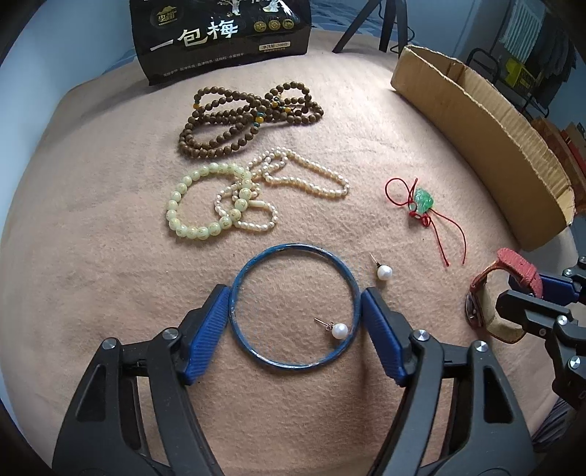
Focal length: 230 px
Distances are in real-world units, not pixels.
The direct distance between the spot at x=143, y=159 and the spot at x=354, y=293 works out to 7.6 inches.
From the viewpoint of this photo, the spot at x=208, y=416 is 3.3 inches away.
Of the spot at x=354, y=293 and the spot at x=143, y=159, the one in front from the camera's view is the spot at x=354, y=293.
